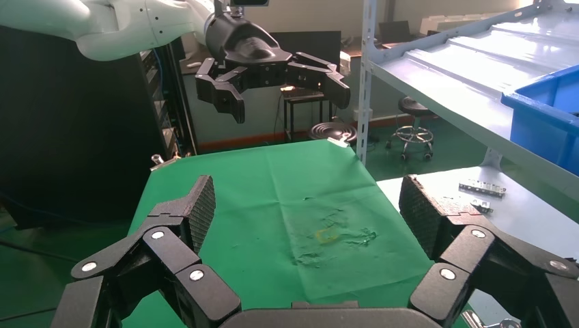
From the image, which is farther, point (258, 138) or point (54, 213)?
point (258, 138)

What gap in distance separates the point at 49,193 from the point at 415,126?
2762 millimetres

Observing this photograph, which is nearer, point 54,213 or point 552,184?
point 552,184

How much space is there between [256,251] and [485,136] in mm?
424

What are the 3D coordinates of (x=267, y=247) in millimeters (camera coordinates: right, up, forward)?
(-47, -156, 579)

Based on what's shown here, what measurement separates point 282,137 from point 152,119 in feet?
4.274

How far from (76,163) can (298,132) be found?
169.1 cm

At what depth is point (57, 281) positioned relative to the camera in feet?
5.037

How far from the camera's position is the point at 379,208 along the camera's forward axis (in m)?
0.653

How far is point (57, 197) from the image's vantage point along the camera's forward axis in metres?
1.718

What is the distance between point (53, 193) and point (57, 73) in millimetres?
715

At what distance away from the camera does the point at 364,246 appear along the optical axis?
0.567 meters

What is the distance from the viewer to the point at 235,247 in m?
0.583

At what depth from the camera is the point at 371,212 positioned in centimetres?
64.4

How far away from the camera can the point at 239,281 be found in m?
0.517

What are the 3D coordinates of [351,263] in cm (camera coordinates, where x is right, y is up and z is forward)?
(10.9, -17.3, 53.7)

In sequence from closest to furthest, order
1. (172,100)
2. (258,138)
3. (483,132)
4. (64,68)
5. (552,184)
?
(552,184)
(483,132)
(64,68)
(172,100)
(258,138)

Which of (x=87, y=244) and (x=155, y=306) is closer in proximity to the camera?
(x=155, y=306)

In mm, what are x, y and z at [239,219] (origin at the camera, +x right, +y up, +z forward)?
(-114, -114, 651)

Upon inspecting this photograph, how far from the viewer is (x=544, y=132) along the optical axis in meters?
0.309

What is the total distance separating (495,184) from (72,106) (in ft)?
6.084

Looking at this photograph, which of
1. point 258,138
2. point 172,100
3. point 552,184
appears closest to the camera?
point 552,184

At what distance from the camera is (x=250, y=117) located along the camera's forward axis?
258.3 cm
